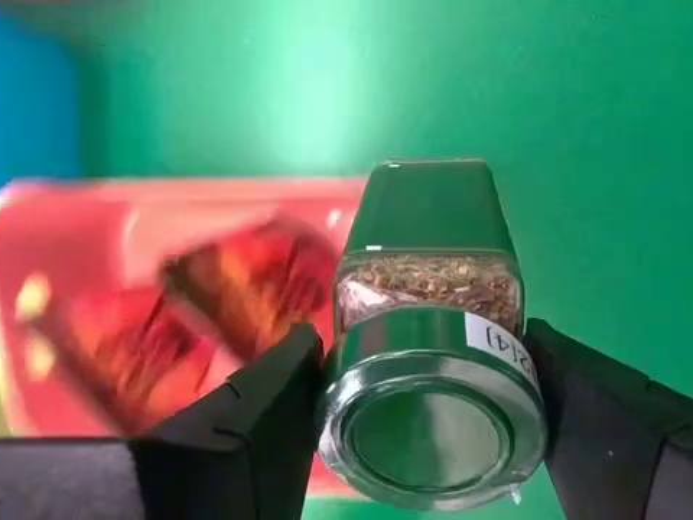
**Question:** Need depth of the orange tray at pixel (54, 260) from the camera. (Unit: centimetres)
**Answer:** 24.0 cm

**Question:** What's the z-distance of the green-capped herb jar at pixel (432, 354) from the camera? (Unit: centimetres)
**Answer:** 7.7 cm

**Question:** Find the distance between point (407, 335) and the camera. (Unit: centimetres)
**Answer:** 8.2 cm

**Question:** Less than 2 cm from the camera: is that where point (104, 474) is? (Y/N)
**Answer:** N

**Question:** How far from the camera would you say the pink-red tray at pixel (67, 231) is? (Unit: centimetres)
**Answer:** 23.9 cm

